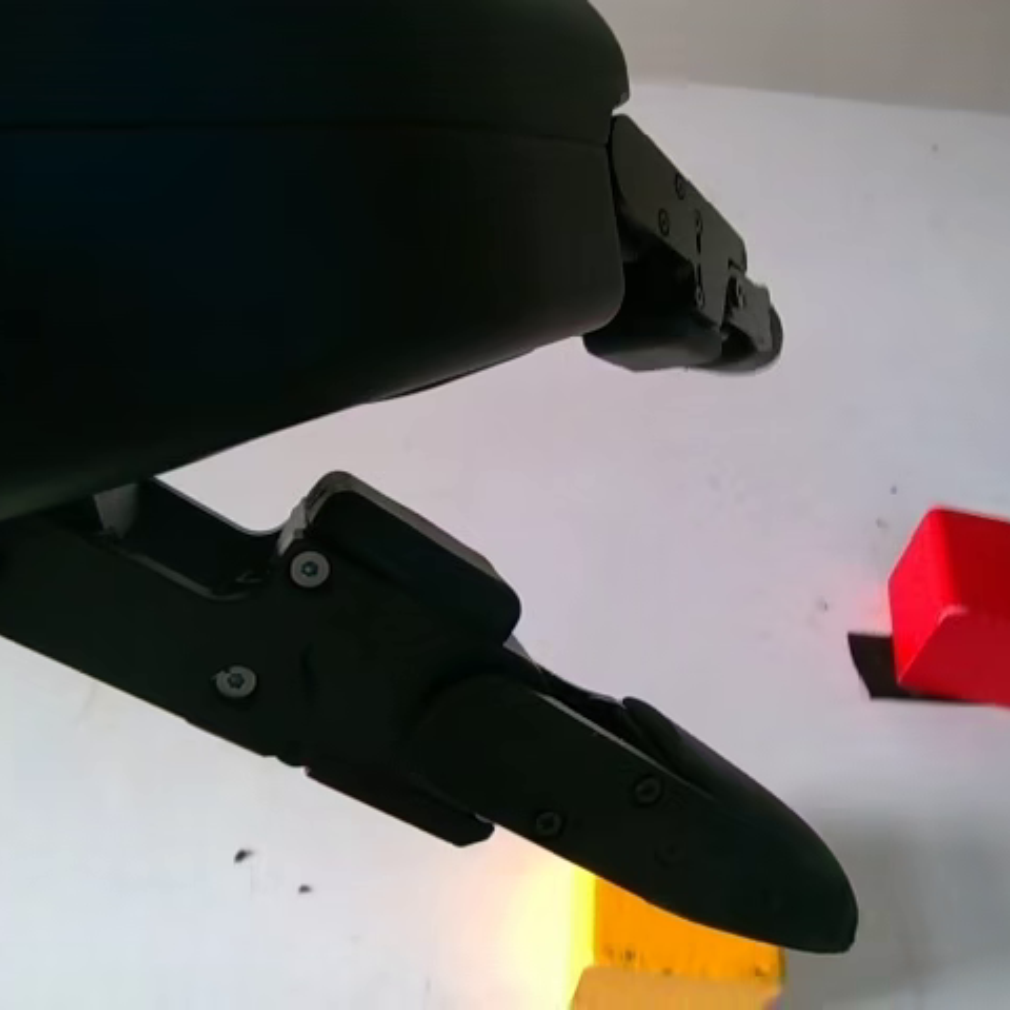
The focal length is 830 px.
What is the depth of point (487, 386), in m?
0.377
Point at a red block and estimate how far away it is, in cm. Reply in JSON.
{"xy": [985, 609], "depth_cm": 25.7}
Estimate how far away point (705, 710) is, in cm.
28.4
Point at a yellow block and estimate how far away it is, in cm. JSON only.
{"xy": [680, 956], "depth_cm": 18.1}
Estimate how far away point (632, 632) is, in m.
0.300
